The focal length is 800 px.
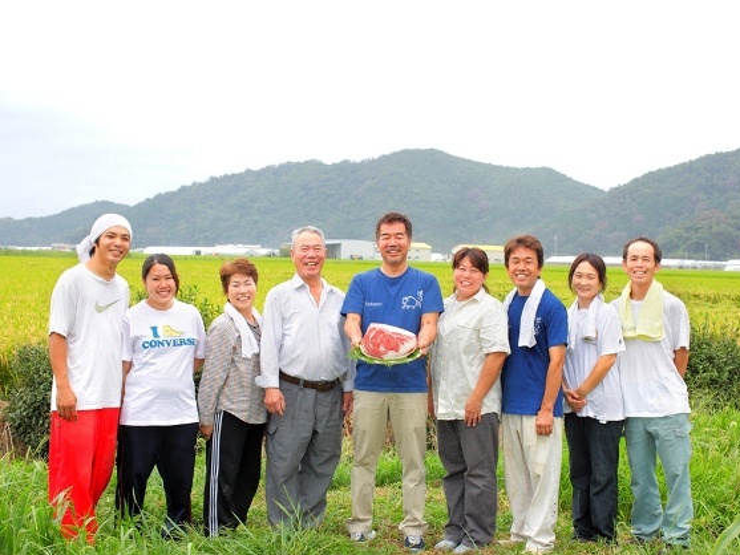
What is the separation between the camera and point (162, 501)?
604 centimetres

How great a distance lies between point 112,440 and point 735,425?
5.60 meters

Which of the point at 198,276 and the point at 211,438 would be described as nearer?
the point at 211,438

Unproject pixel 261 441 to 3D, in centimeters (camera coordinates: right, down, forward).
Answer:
(-71, 108, 524)

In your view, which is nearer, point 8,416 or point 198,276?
point 8,416

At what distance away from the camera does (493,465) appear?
16.6ft

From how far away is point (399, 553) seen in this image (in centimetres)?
491

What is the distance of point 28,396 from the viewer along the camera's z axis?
24.5ft

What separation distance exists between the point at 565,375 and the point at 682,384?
2.34ft

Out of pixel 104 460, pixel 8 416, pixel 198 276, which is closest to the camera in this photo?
pixel 104 460

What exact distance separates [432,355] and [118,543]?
86.9 inches

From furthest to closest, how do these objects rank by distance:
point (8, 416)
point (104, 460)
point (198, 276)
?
point (198, 276) → point (8, 416) → point (104, 460)

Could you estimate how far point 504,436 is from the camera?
5.15m

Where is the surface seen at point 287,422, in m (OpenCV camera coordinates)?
(-0.52, 0.92, 5.03)

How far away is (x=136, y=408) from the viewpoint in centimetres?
462

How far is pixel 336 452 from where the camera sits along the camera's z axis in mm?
5171

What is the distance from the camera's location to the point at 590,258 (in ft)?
16.8

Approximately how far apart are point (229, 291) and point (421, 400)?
4.64ft

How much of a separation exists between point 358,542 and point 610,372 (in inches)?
74.8

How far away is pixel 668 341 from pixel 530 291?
37.0 inches

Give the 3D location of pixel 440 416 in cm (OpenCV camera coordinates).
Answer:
(44, 87, 504)

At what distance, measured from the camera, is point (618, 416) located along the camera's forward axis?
196 inches
